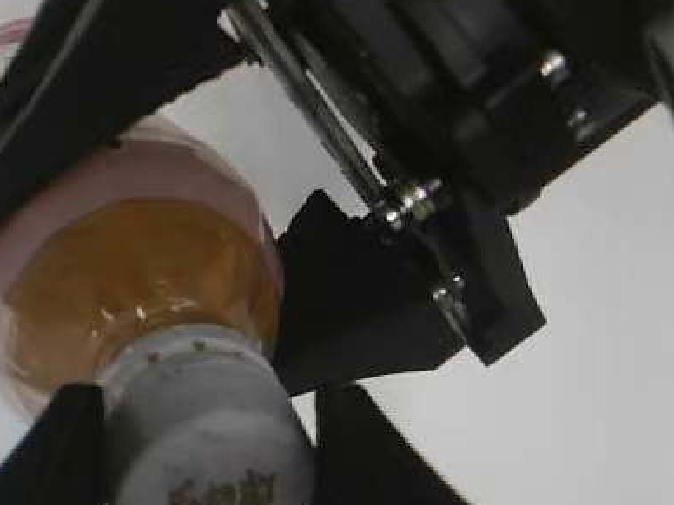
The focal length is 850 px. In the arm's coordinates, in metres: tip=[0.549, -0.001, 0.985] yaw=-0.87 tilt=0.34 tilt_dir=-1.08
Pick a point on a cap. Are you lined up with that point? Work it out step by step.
Cap: pixel (209, 481)
Spot straight below the gripper: (212, 455)
Error right in the picture ≈ -0.005 m
Error up in the picture ≈ 0.004 m
Picture right, in the arm's axes = (cos(yaw), sin(yaw)) = (cos(-0.87), sin(-0.87)) = (0.645, -0.764)
Picture up, in the arm's axes = (-sin(yaw), cos(yaw)) = (0.764, 0.645)
Move = error right × picture right + error up × picture up = -0.005 × (0.645, -0.764) + 0.004 × (0.764, 0.645) = (0.000, 0.006) m
Goal = tip + move = (0.549, -0.001) + (0.000, 0.006) = (0.549, 0.005) m
Distance to move = √(0.000² + 0.006²) = 0.006 m
Lined up (within 0.02 m)? 0.006 < 0.02, so yes
